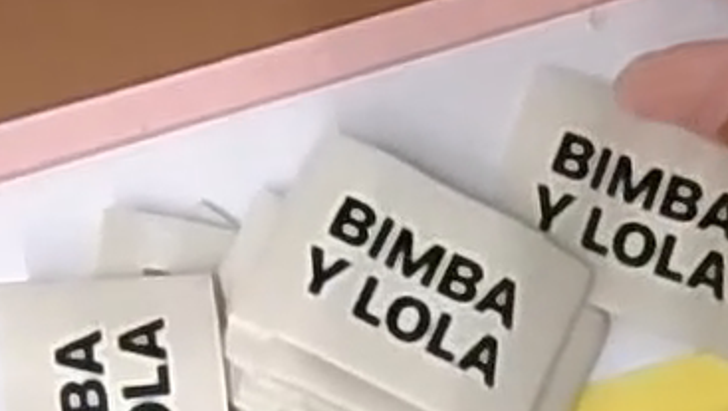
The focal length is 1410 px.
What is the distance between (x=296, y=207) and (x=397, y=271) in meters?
0.023

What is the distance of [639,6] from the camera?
284 mm

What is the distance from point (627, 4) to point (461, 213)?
56 mm

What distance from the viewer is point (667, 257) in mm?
273

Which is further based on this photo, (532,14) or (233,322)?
(532,14)

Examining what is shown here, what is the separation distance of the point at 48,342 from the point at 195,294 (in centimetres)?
2.8

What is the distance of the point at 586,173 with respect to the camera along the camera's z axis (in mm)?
275

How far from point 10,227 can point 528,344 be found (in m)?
0.100

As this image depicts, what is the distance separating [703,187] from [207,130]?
0.096 m

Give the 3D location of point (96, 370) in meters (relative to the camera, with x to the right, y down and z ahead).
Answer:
(-0.048, 0.030, 0.250)

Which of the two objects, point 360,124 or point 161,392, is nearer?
point 161,392

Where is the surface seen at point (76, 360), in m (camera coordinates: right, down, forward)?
(-0.052, 0.028, 0.250)

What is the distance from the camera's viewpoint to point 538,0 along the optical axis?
0.283 m

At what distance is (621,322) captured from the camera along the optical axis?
0.272 m

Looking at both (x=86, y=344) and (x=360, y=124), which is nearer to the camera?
(x=86, y=344)

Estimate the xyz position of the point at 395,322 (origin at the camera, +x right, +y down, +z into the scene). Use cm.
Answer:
(0.6, 2.1, 25.5)

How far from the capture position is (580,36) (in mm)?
283

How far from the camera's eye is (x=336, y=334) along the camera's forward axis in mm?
252

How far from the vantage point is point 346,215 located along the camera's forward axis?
0.259m

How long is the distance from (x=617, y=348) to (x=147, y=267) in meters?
0.091

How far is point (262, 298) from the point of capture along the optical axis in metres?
0.258
